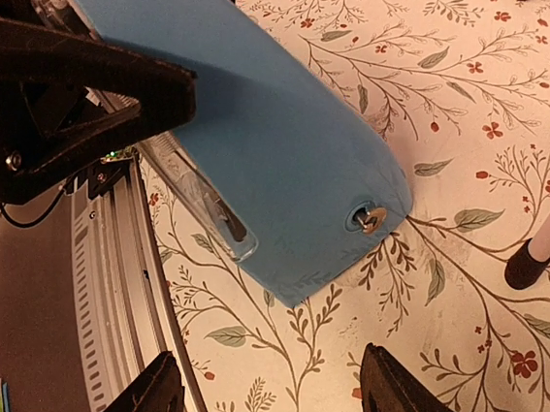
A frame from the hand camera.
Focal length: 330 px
From the lens, the metronome near (275, 151) is about 0.133 m away.
In the depth comparison of the point at (446, 235) and the metal rail near (120, 287), the closer one is the point at (446, 235).
In this photo, of the point at (430, 273) and the point at (198, 364), the one closer to the camera is the point at (430, 273).
The point at (42, 50) has a depth from the camera of 0.062 m.
